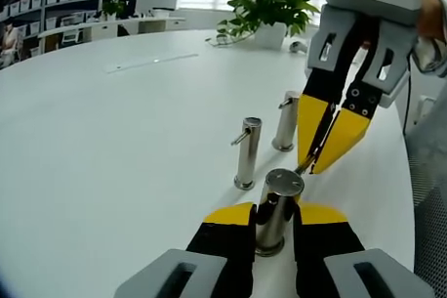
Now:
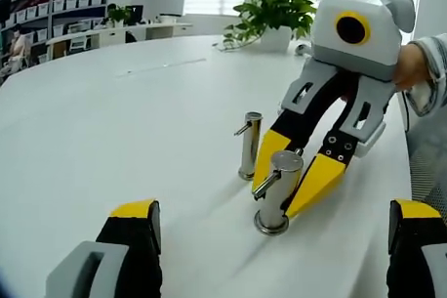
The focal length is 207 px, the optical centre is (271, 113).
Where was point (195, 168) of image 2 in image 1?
[187, 176]
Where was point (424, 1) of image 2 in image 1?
hidden
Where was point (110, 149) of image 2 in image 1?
[97, 152]
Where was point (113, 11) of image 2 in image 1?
[107, 4]
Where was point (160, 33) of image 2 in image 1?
[153, 27]
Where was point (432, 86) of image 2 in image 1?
moved
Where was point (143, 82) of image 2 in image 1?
[133, 78]
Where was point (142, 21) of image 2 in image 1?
[134, 14]
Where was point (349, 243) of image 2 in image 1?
hidden
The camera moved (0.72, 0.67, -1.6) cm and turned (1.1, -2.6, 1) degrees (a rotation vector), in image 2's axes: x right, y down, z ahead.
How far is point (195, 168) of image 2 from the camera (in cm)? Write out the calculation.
Same point in image 1: (187, 176)
Lens distortion: too large to triangulate
Estimated depth ≈ 18.4 cm
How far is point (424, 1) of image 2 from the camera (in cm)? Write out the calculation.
Same point in image 1: hidden, so can't triangulate
Estimated depth ≈ 157.2 cm
